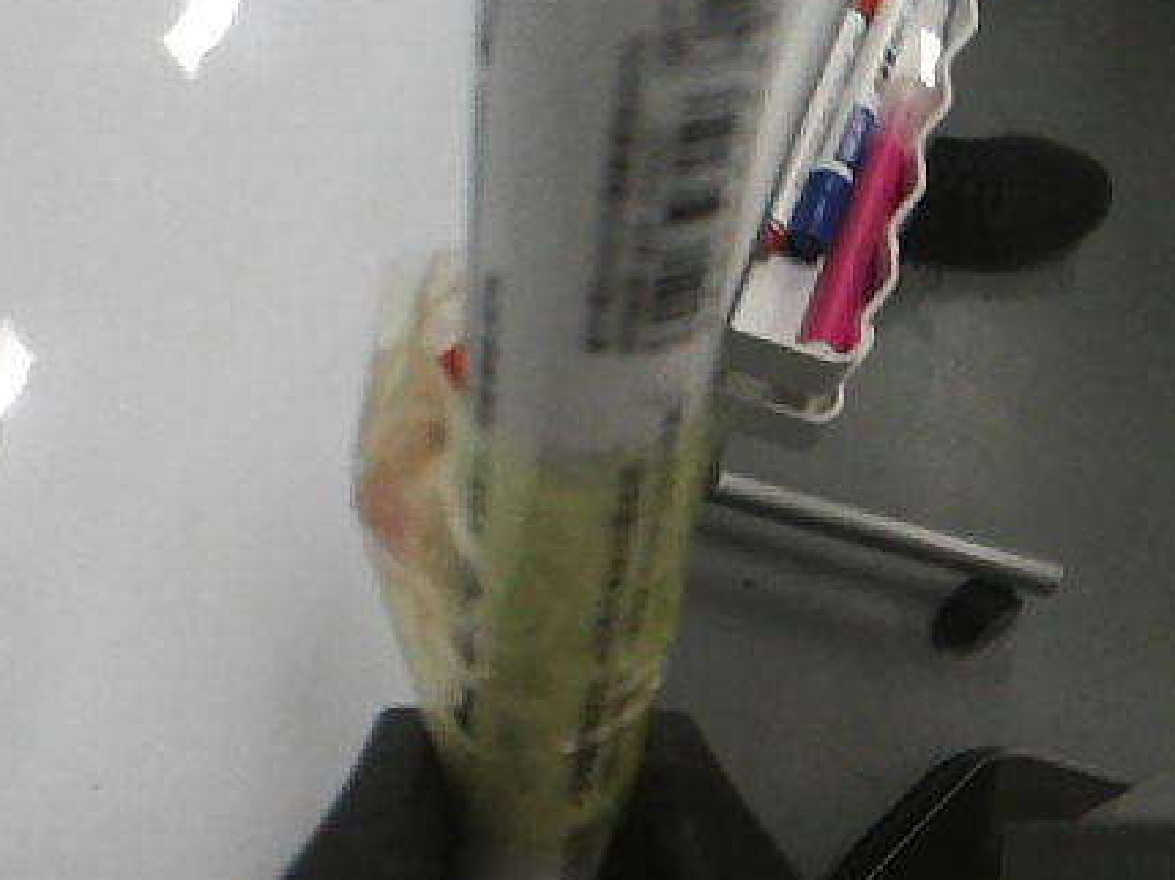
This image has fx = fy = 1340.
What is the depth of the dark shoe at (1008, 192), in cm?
140.9
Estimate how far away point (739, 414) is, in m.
0.52
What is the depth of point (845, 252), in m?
0.49
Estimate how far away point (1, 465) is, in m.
0.20
